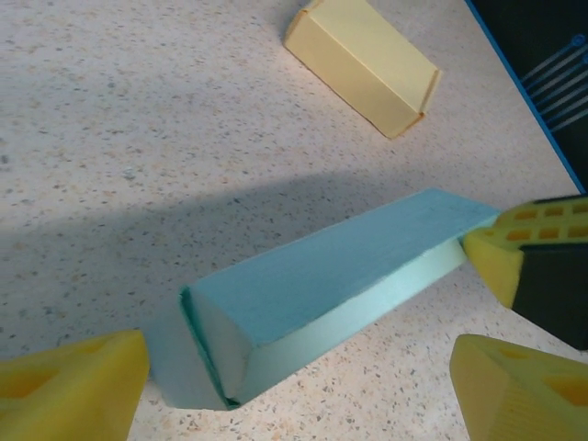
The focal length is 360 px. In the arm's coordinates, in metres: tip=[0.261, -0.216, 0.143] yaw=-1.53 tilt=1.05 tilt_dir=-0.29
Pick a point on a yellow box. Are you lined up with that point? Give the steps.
Yellow box: pixel (342, 39)
Going straight down, the gripper lands at: (181, 381)
Error right in the image ≈ 0.092 m
Error up in the image ≈ 0.293 m
Image right, in the arm's axes = (cos(yaw), sin(yaw)) = (cos(-1.53), sin(-1.53)) = (0.041, -0.999)
Image up, in the arm's axes = (-sin(yaw), cos(yaw)) = (0.999, 0.041)
Move = error right · image right + error up · image up = 0.092 · (0.041, -0.999) + 0.293 · (0.999, 0.041) = (0.296, -0.080) m
Goal = tip + move = (0.261, -0.216) + (0.296, -0.080) = (0.557, -0.296) m
Distance to move = √(0.296² + (-0.080)²) = 0.307 m
Lined up (within 0.02 m)? 0.307 ≥ 0.02, so no
